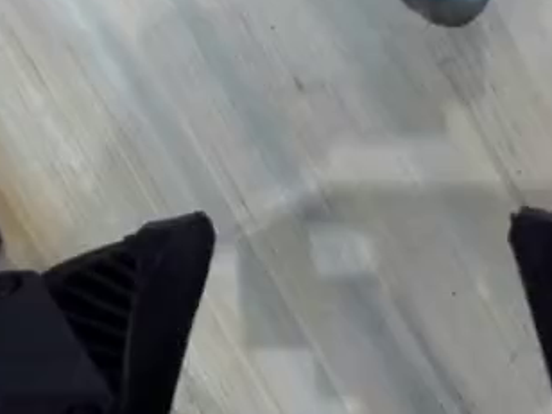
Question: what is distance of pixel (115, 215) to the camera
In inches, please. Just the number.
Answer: 15.7

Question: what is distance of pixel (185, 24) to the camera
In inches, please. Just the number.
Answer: 15.0

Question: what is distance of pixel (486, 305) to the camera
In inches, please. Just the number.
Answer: 14.7

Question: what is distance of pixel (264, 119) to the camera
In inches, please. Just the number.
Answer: 15.0

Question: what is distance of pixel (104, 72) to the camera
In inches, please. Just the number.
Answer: 15.4

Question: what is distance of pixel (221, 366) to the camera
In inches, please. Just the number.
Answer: 15.7

